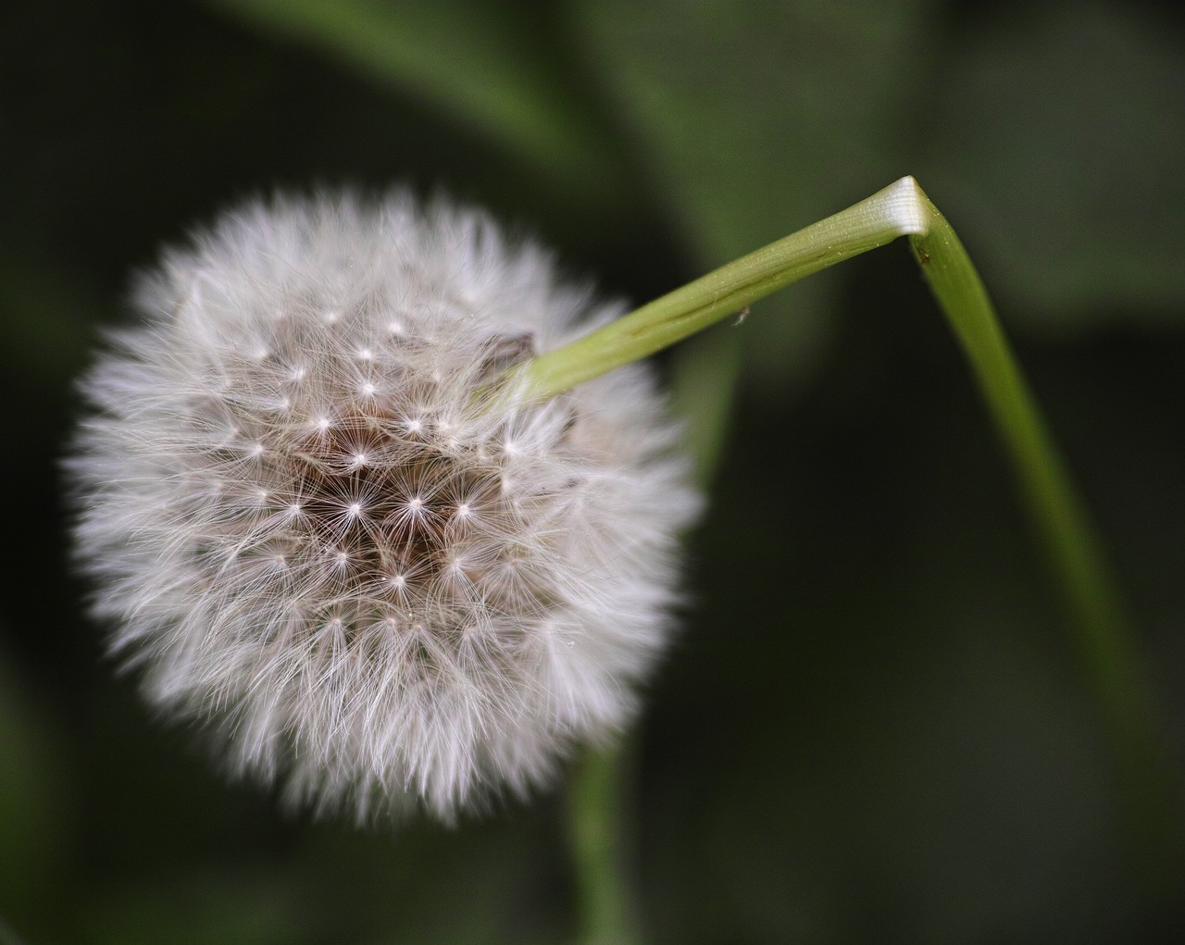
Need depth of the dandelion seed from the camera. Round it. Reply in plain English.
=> 9 cm.
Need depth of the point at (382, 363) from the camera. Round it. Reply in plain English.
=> 9 cm.
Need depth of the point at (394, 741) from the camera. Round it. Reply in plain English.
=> 9 cm.
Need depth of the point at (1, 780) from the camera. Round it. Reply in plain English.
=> 12 cm.
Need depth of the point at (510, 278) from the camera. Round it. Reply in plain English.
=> 10 cm.
